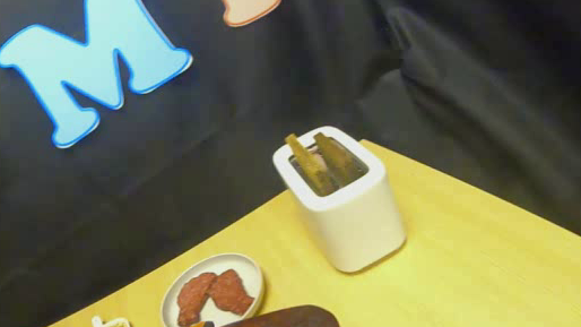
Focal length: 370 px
<question>Distance from the spot at (x=70, y=291) to the spot at (x=493, y=129)? Give it in millimeters.</question>
<answer>about 1185 millimeters</answer>
<question>How far back from the lens is the spot at (x=493, y=129)? Give it in millimeters.</question>
<answer>about 844 millimeters</answer>
<question>So is the spot at (x=158, y=292) further from the camera than 2000 millimeters, would you say?</question>
<answer>no</answer>
<question>Looking at this photo, is the spot at (x=357, y=83) farther from the camera than the spot at (x=419, y=166)?</question>
<answer>yes</answer>
<question>What's the distance between the spot at (x=357, y=83) and the spot at (x=496, y=300)? Give it in millimeters.</question>
<answer>about 776 millimeters</answer>
